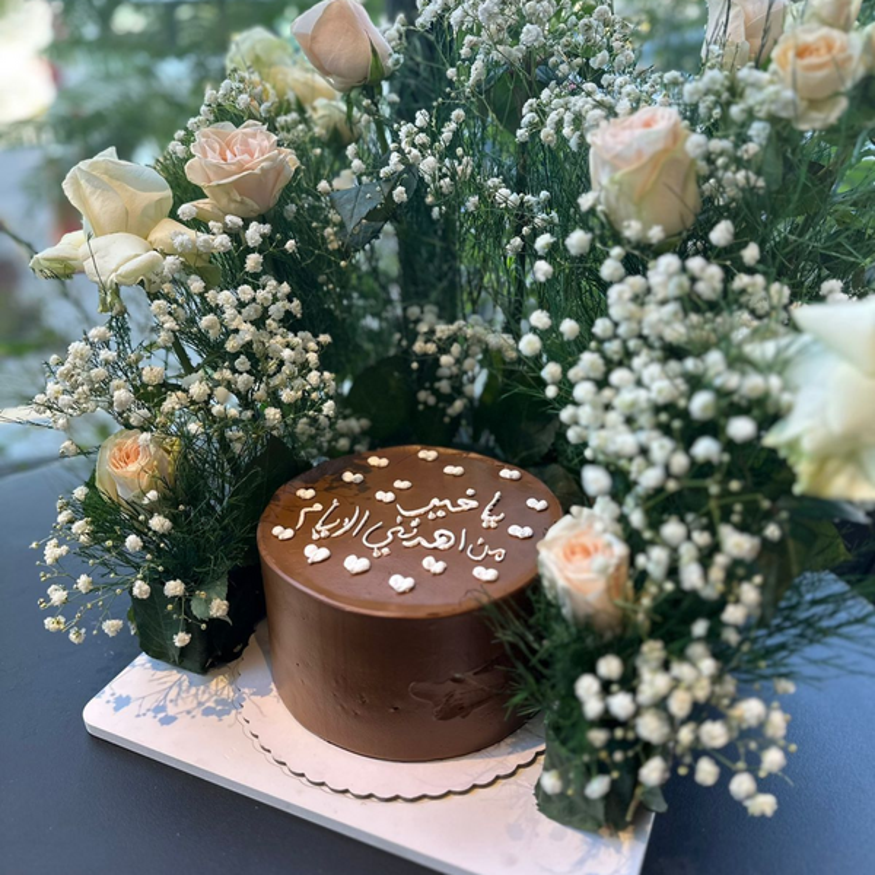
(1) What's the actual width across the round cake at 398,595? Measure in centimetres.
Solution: Edge to edge, the round cake at 398,595 spans 16.1 cm.
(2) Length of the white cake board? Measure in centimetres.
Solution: In real life, the white cake board is about 28.7 cm long.
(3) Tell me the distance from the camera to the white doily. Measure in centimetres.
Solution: Looking through the camera, the white doily is about 61.2 cm away.
